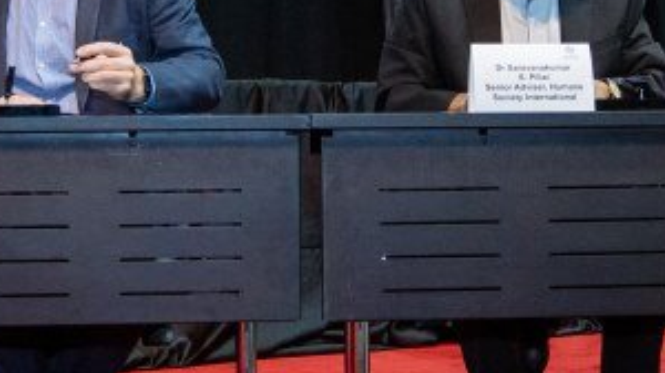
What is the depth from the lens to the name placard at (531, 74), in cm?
235.7
